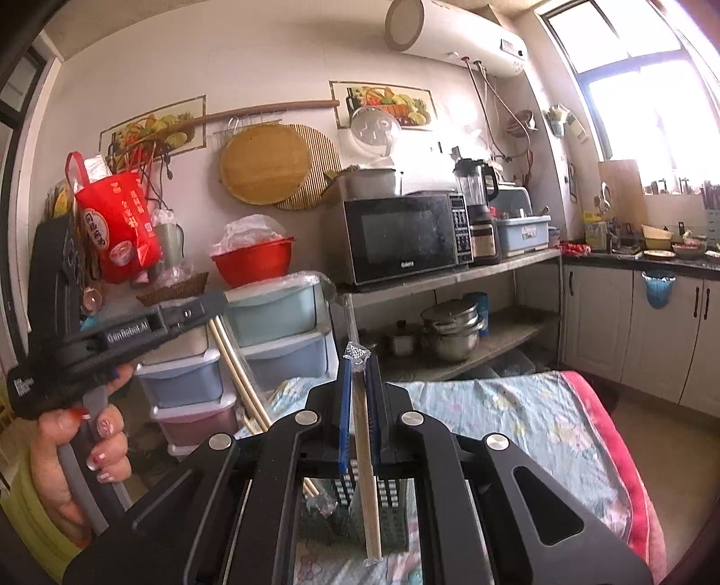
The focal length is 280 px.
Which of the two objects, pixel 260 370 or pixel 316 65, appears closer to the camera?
pixel 260 370

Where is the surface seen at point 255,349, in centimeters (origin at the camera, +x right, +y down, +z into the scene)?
(-30.3, 16.0, 77.2)

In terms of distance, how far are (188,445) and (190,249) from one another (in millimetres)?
755

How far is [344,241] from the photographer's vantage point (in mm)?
833

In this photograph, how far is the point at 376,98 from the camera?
113.5 cm

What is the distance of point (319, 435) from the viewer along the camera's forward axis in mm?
74

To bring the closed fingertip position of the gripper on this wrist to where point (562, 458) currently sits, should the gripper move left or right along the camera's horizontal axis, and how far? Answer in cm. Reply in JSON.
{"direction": "right", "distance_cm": 33.3}

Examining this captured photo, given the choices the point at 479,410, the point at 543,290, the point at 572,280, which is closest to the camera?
the point at 479,410

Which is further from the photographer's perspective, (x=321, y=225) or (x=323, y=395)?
(x=321, y=225)

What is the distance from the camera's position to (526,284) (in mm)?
1436

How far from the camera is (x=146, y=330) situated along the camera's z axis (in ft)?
0.383

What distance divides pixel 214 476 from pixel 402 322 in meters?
1.149

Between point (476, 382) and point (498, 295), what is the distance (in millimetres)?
1074

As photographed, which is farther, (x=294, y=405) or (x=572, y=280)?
(x=572, y=280)

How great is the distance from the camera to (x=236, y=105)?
0.925 meters

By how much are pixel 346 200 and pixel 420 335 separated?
656 millimetres

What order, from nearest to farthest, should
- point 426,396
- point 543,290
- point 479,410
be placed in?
point 479,410 < point 426,396 < point 543,290

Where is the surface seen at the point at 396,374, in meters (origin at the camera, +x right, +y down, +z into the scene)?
(0.148, 0.297, 1.010)

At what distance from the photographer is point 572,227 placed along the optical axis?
1323mm

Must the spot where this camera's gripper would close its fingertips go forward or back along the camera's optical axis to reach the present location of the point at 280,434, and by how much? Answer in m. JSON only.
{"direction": "back", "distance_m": 0.059}

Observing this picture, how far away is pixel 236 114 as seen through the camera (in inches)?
36.20

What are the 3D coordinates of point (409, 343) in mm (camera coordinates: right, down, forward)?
(218, 197, 1132)

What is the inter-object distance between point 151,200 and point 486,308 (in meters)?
1.542

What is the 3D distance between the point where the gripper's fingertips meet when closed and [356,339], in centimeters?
69.2

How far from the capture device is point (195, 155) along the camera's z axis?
907 mm

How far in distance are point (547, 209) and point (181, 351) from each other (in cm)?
168.1

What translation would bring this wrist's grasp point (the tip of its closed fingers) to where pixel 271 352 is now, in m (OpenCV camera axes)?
(-0.254, 0.127, 0.642)
